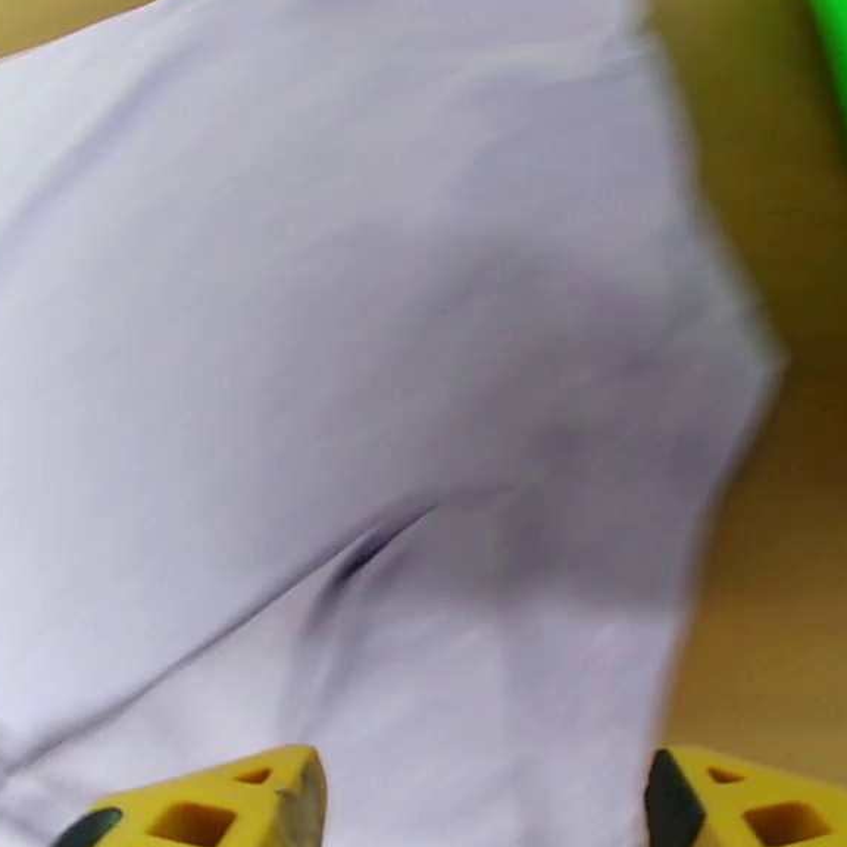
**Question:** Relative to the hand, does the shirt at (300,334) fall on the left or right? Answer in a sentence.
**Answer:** For alignment with the shirt at (300,334), the direction of travel is left.

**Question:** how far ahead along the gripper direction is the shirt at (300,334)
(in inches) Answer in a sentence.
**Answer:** Counting only the direction the gripper points, the shirt at (300,334) is ahead of the jaw tips by 4.1 inches.

